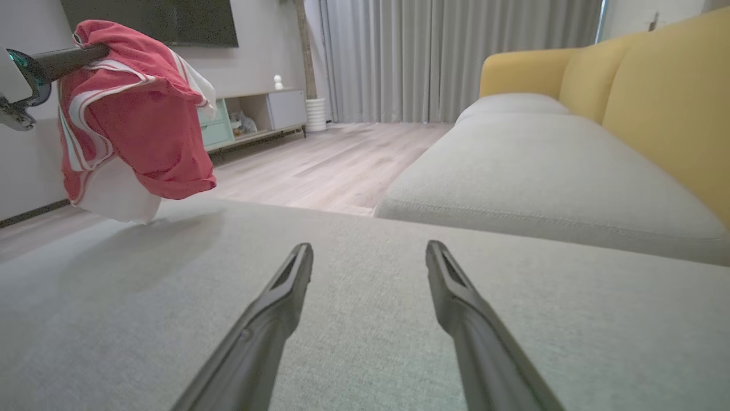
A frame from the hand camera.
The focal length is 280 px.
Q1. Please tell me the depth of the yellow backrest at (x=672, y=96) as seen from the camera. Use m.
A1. Depth: 0.638 metres.

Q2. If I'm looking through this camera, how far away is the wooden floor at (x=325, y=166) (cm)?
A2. 197.8 centimetres from the camera.

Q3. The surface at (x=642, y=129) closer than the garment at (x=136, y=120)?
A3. no

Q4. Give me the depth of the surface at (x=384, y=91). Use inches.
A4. 136.9 inches.

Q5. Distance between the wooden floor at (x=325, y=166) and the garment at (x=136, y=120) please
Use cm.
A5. ~170.9 centimetres

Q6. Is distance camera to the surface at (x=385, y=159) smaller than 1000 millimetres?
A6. no

